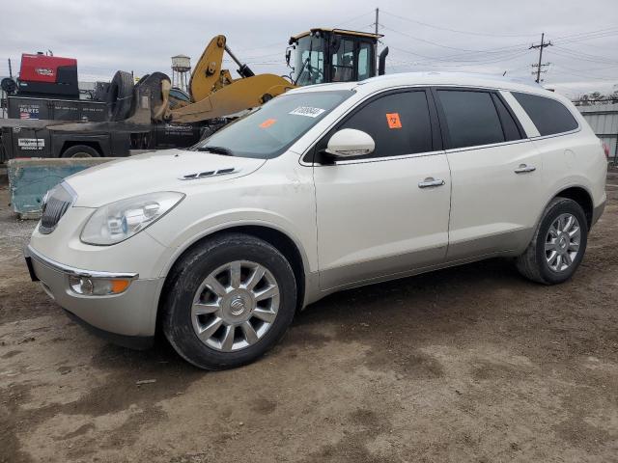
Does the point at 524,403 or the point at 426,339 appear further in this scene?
the point at 426,339

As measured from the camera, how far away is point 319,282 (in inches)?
134

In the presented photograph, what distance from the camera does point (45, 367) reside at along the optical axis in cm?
319

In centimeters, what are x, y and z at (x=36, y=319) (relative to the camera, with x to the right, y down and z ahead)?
(-205, 66, 393)

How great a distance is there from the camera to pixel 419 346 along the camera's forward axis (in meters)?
3.48

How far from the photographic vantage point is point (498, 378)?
305 cm

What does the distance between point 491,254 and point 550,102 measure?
1537mm

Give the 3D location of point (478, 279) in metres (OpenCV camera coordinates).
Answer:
(1.60, 0.45, 4.93)

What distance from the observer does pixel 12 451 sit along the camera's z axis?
2.37 metres

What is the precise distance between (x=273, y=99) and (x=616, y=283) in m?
3.56

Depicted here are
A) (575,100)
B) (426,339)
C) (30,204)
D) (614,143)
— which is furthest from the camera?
(575,100)

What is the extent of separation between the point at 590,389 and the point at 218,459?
6.87 feet

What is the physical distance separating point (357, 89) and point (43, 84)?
1167cm

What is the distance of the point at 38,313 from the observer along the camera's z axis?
406 centimetres

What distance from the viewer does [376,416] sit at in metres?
2.67

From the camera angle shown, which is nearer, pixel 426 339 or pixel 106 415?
pixel 106 415

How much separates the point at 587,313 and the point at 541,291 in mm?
514

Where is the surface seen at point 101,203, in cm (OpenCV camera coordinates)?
(-114, -16, 288)

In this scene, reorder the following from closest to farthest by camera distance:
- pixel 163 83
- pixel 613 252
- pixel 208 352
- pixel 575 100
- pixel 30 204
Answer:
pixel 208 352, pixel 613 252, pixel 30 204, pixel 163 83, pixel 575 100

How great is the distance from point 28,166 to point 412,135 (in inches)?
257

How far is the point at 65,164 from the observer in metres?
8.24

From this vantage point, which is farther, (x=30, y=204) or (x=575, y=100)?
(x=575, y=100)

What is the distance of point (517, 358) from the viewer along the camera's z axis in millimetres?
3322
